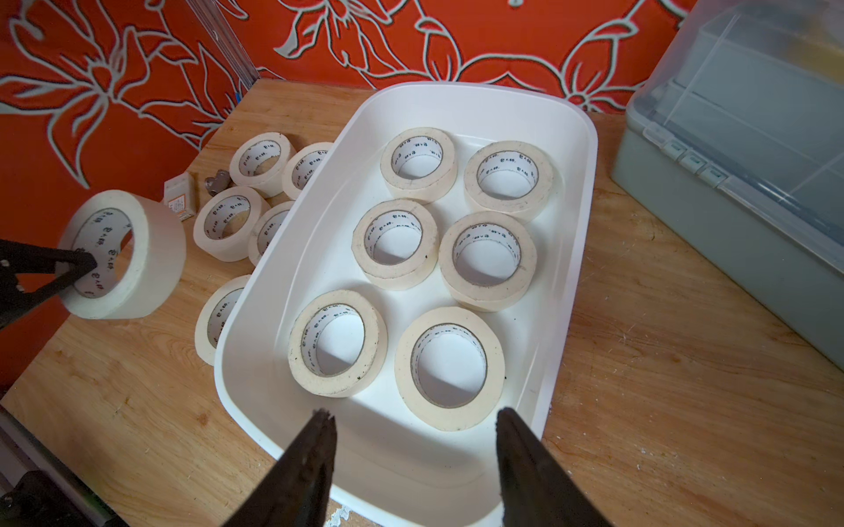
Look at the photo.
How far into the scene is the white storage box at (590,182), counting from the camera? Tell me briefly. Maybe 31.3 cm.
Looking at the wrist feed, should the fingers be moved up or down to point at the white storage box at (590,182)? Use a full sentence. Shift up, then it points at the white storage box at (590,182).
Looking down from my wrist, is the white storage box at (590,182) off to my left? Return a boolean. False
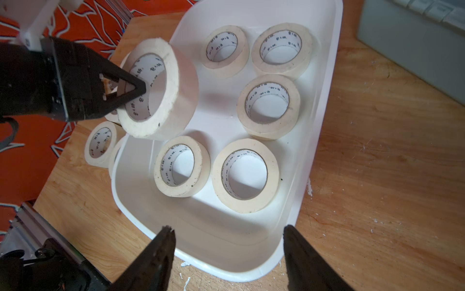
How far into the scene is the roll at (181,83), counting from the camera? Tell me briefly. Maybe 19.1 cm.
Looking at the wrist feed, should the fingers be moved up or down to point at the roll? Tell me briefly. Shift up, then it points at the roll.
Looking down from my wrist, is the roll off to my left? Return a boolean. True
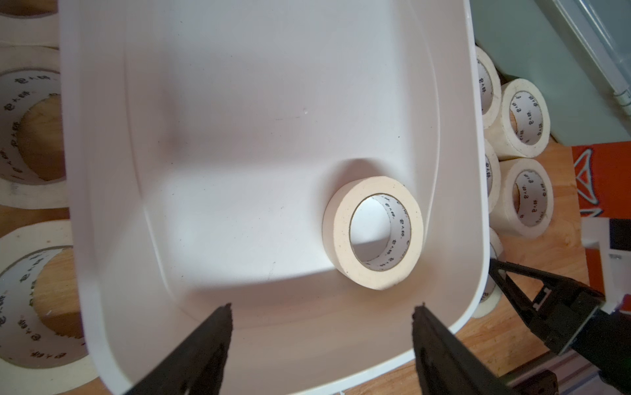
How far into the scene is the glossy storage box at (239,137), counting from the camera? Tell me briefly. Maybe 23.7 cm.
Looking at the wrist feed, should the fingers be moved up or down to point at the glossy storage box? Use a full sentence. Shift up, then it points at the glossy storage box.
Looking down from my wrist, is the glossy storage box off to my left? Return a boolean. True
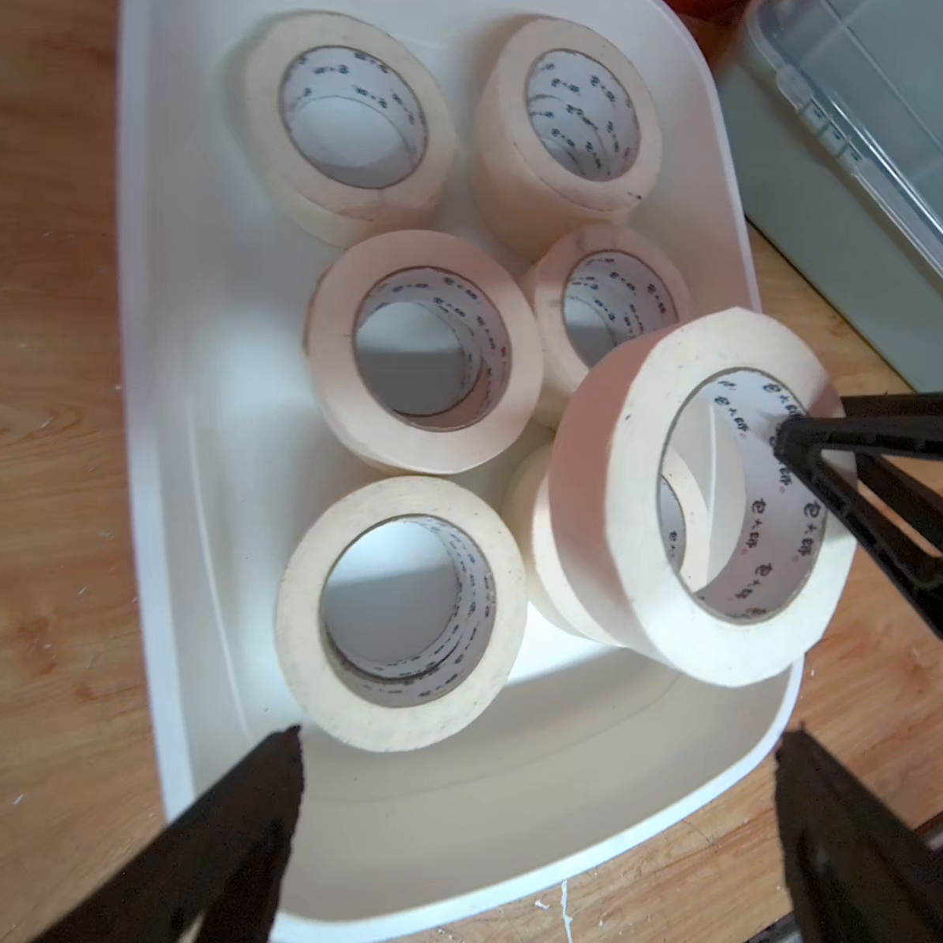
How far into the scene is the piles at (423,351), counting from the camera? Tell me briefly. Maybe 33.5 cm.
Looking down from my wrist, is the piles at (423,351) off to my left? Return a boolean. True
